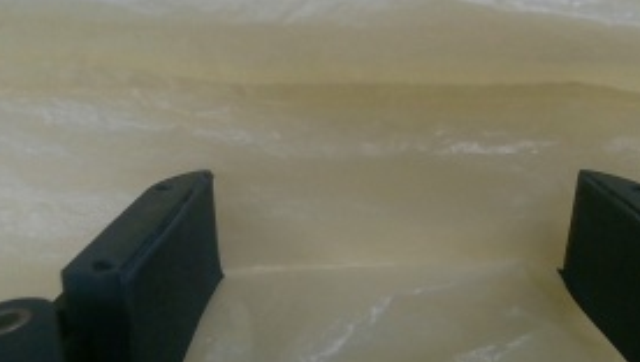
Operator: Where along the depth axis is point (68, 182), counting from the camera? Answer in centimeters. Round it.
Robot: 12 centimeters.
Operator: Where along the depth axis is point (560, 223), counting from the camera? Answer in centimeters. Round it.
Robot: 12 centimeters.
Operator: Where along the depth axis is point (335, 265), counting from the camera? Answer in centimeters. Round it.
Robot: 12 centimeters.
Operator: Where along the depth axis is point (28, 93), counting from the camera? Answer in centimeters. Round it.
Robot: 12 centimeters.
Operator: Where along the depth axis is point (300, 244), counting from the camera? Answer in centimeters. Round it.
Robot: 12 centimeters.
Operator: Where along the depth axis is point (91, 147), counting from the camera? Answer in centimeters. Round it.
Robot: 12 centimeters.
